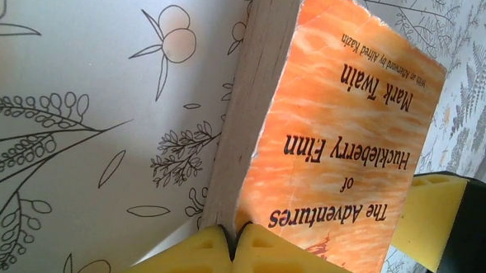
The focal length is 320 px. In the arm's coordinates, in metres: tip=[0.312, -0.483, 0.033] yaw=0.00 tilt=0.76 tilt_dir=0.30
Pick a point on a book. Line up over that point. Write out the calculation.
Book: pixel (346, 134)
Where the gripper would land: (197, 222)
Error right in the image ≈ 0.043 m
Error up in the image ≈ 0.027 m
Image right, in the arm's axes = (cos(yaw), sin(yaw)) = (cos(0.00), sin(0.00)) = (1.000, 0.000)
Image up, in the arm's axes = (-sin(yaw), cos(yaw)) = (0.000, 1.000)
Move = error right * image right + error up * image up = 0.043 * (1.000, 0.000) + 0.027 * (0.000, 1.000) = (0.043, 0.027) m
Goal = tip + move = (0.312, -0.483) + (0.043, 0.027) = (0.355, -0.456) m
Distance to move = sqrt(0.043^2 + 0.027^2) = 0.051 m
Lined up before the move (within 0.02 m)? 0.051 >= 0.02, so no
